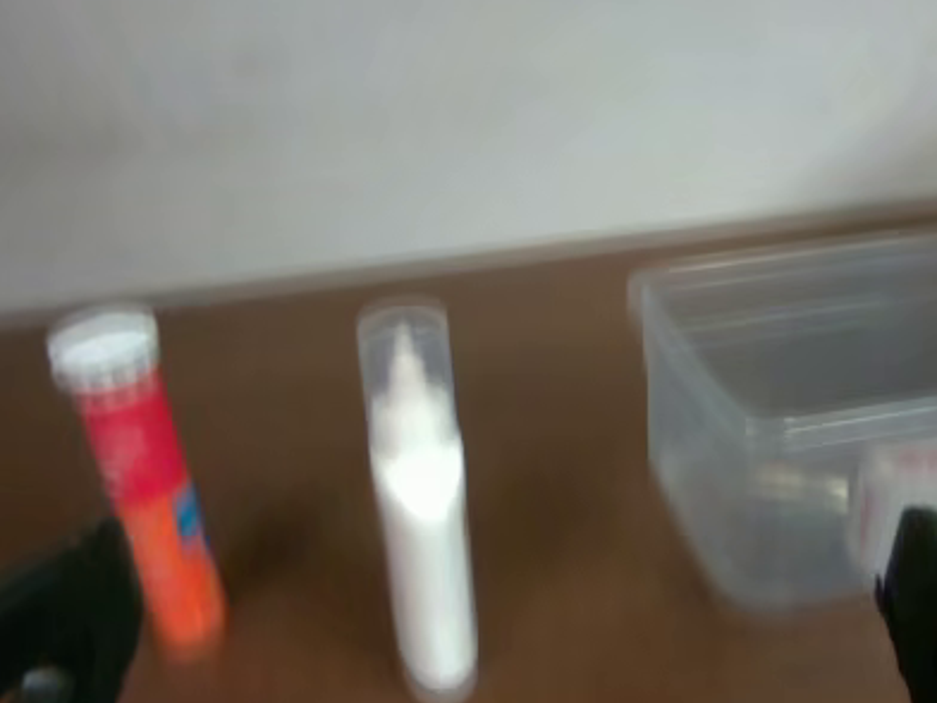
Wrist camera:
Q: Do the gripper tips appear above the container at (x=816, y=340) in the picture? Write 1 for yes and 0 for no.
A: 0
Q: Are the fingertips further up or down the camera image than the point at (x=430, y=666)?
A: up
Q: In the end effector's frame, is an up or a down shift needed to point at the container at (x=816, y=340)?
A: down
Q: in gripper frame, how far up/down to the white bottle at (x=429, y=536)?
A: down 11.3 cm
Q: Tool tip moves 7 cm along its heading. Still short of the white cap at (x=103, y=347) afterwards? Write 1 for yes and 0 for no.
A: 1
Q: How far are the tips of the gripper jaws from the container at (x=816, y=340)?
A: 34.3 cm
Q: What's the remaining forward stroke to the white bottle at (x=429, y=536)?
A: 11.8 cm
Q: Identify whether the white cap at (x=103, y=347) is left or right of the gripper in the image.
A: left
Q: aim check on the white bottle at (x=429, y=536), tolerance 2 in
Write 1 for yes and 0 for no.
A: 0
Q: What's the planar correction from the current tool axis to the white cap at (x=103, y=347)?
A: left 13.9 cm; down 6.3 cm
